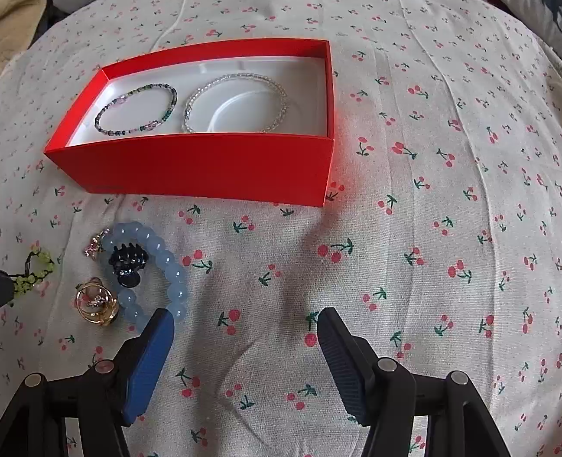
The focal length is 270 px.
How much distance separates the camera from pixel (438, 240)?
Roughly 13.7 cm
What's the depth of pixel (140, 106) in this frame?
Roughly 15.0 cm
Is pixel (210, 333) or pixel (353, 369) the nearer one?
Pixel (353, 369)
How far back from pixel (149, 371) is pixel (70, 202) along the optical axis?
Roughly 8.8 cm
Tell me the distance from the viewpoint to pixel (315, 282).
Roughly 13.4 cm
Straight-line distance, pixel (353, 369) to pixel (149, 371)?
Roughly 6.8 cm
